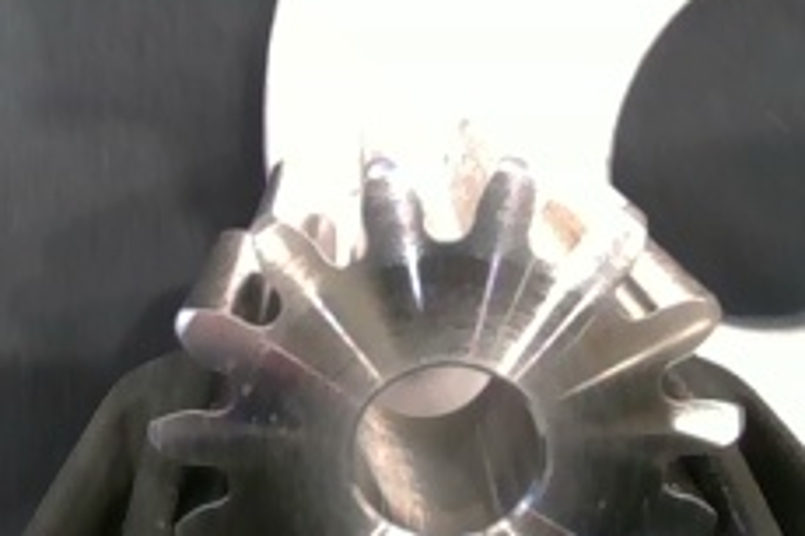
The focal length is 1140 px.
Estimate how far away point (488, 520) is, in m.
0.100
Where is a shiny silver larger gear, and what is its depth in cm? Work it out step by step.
Location: (498, 408)
Edge pixels: (178, 331), (710, 517)
Apparent span = √((710 − 178)² + (517 − 331)²) = 564 px
Real span ≈ 4.9 cm
Distance from the camera = focal length × real span ÷ apparent span = 1140 × 4.9 ÷ 564 = 9.9 cm
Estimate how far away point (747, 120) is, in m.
0.148
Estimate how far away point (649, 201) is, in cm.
15.2
